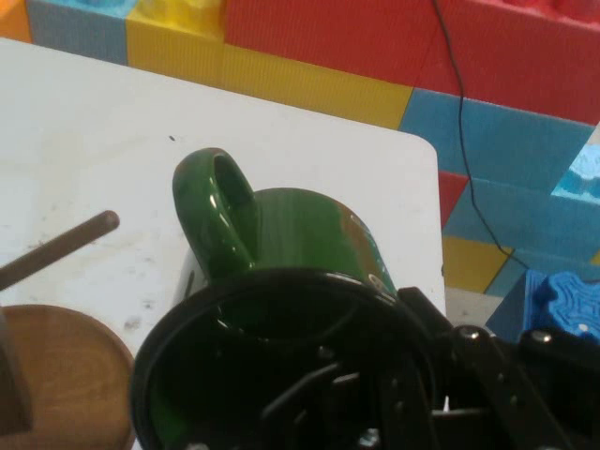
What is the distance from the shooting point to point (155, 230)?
468mm

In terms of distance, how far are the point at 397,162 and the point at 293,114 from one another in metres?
0.122

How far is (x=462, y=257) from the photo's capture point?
1.166 m

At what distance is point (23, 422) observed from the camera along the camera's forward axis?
32.3cm

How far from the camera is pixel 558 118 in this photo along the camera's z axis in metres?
0.897

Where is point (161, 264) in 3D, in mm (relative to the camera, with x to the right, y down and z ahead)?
(-109, 32, 446)

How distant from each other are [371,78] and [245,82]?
19.6 centimetres

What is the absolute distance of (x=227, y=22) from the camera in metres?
0.819

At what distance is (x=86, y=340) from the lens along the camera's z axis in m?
0.378

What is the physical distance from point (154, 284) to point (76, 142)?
174 mm

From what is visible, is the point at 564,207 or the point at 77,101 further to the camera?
the point at 564,207

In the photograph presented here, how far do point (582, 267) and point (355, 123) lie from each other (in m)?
0.749

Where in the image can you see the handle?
[217,207]

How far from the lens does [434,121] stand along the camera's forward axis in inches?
36.24

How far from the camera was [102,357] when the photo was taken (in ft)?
1.222

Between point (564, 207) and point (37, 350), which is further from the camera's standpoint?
point (564, 207)

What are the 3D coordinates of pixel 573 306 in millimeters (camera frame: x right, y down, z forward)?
(377, 113, 792)
